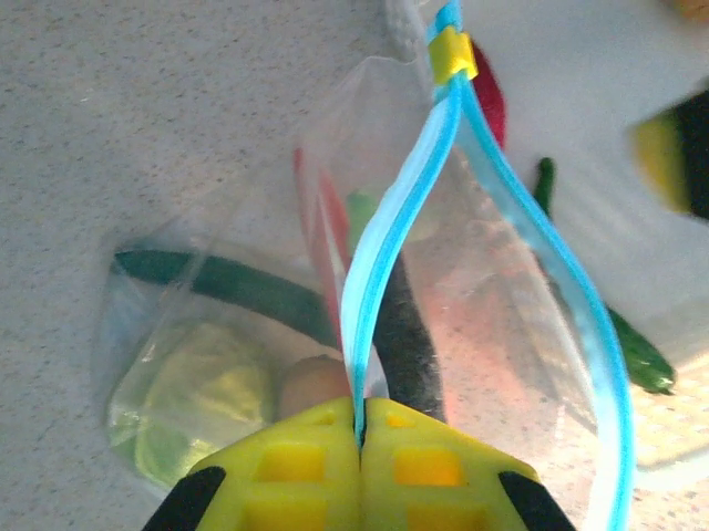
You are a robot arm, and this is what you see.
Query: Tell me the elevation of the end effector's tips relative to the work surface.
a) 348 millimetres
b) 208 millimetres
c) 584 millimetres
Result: b)
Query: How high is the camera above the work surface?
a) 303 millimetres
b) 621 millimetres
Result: a)
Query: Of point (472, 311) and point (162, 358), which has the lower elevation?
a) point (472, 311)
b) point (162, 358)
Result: a)
